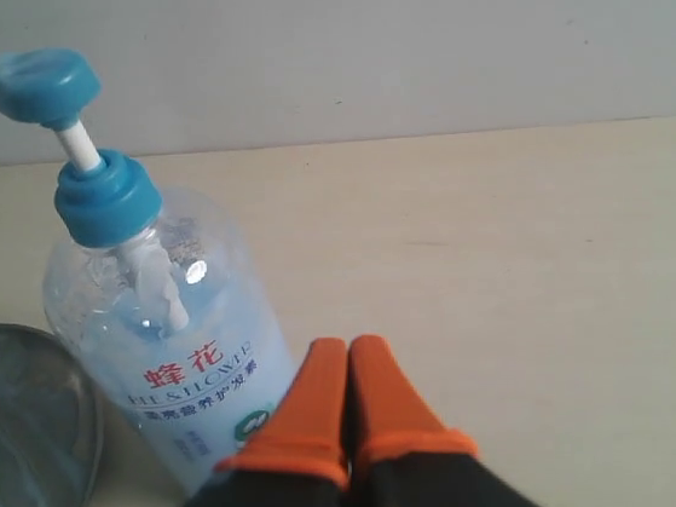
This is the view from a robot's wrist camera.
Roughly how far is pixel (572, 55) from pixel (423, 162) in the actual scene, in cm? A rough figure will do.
15 cm
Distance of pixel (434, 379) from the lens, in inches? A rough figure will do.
15 in
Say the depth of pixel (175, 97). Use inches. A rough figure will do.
22 in
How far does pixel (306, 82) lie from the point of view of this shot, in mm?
533 mm
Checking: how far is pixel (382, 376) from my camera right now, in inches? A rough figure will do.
4 in
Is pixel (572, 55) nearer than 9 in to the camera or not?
no
